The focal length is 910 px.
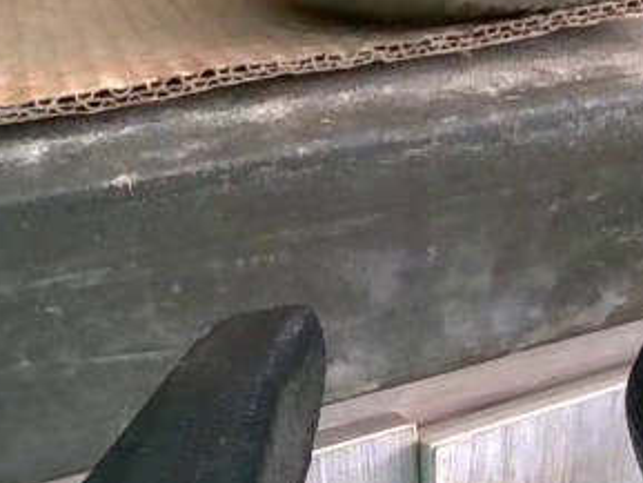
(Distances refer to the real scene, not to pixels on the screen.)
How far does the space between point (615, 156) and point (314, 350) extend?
0.149 m

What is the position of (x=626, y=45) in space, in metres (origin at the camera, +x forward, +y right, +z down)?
(0.248, 0.086, -0.055)

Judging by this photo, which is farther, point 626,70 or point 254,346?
point 626,70

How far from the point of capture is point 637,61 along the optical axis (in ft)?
0.778

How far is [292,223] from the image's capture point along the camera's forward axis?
0.205 metres

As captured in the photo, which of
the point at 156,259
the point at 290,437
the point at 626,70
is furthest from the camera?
the point at 626,70

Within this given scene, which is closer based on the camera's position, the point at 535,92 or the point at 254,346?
the point at 254,346

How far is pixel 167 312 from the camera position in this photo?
0.676 ft

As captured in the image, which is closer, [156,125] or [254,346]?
[254,346]

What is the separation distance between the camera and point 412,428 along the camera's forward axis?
0.249 m

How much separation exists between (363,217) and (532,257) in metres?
0.050

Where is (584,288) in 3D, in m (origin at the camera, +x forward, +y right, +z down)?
(0.241, 0.072, 0.013)

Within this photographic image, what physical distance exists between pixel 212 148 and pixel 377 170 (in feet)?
0.120

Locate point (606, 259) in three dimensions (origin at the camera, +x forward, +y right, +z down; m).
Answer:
(0.239, 0.077, 0.005)

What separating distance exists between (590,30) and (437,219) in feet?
0.293

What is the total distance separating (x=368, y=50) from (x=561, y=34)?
69 millimetres

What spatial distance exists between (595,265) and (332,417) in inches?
3.21

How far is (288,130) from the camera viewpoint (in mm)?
205

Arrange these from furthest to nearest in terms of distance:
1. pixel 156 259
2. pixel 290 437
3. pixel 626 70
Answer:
pixel 626 70, pixel 156 259, pixel 290 437

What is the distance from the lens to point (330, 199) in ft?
0.672

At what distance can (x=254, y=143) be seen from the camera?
0.201 meters

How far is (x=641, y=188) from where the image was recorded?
0.231 m

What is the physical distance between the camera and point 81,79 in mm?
217
